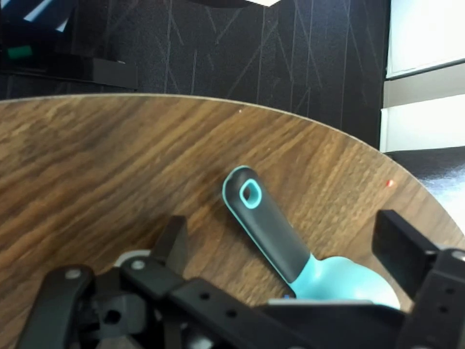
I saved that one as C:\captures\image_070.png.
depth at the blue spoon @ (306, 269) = 0.198 m
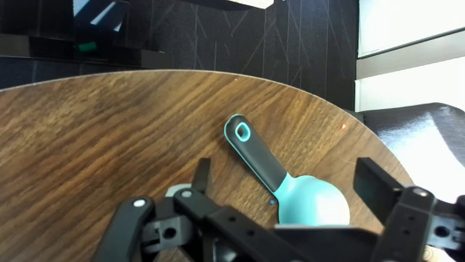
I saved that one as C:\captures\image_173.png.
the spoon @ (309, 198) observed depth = 0.217 m
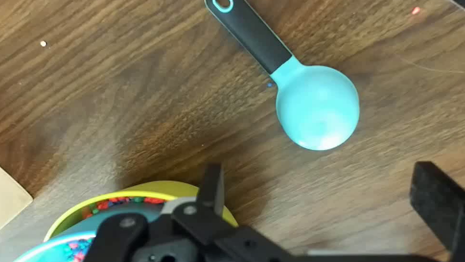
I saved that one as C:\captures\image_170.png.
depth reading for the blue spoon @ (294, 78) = 0.257 m
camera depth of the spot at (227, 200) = 0.325 m
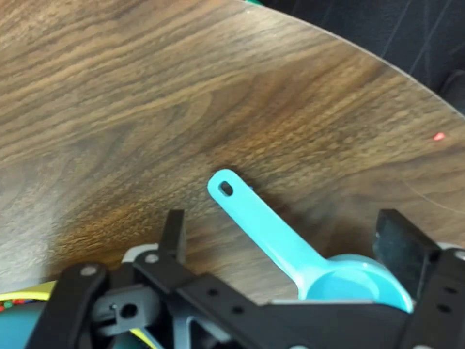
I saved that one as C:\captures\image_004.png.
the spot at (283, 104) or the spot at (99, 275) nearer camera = the spot at (99, 275)
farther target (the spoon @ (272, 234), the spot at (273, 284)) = the spot at (273, 284)
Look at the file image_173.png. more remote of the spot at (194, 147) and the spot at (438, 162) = the spot at (438, 162)
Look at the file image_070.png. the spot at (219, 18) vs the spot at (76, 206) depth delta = 1.262 m
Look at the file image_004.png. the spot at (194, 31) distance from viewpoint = 0.206 m
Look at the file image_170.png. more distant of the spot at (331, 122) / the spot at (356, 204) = the spot at (356, 204)
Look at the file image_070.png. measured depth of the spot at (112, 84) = 1.112 m
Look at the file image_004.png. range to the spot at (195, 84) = 0.215 m
